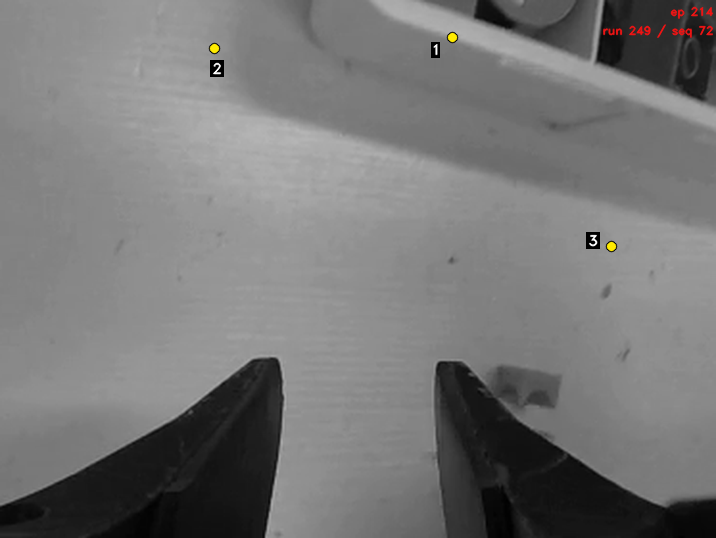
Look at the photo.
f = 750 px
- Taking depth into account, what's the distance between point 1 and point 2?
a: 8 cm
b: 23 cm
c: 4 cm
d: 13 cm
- a
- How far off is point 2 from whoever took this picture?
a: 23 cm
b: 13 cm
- a
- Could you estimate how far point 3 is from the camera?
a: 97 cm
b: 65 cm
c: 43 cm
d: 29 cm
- d
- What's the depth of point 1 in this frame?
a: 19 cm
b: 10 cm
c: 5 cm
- a
